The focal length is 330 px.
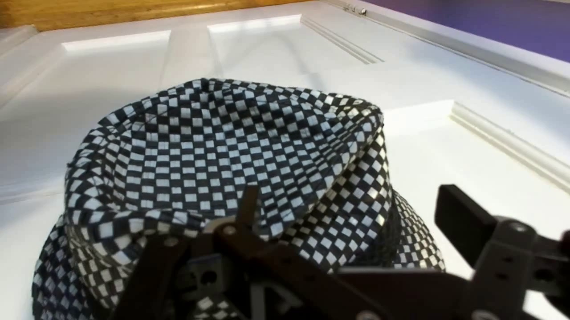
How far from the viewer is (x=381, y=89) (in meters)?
0.49

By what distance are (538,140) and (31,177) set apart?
56.5 centimetres

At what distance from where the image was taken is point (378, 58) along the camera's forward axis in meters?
0.64

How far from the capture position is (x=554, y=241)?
115 mm

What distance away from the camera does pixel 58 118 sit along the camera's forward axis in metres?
0.49

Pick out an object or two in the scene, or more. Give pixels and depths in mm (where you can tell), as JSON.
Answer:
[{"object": "door", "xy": [445, 164], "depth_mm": 372}, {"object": "hat", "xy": [201, 164]}]

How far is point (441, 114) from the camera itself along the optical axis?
1.482 feet

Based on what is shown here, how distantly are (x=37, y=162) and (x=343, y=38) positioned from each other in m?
0.65

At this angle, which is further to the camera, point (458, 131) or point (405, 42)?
point (405, 42)

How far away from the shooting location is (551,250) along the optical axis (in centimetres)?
11.1

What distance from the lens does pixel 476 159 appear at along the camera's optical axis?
37.5 cm

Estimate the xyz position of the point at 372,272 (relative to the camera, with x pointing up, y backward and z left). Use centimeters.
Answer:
(-3.3, -9.6, -2.5)

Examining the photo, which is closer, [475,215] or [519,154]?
[475,215]

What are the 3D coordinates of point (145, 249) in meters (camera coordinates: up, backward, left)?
(-0.028, -0.105, 0.045)

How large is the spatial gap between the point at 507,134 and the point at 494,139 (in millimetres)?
15

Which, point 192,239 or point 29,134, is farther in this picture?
point 29,134

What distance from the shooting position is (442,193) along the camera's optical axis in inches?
6.02

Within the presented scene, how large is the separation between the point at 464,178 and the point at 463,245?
24.5cm
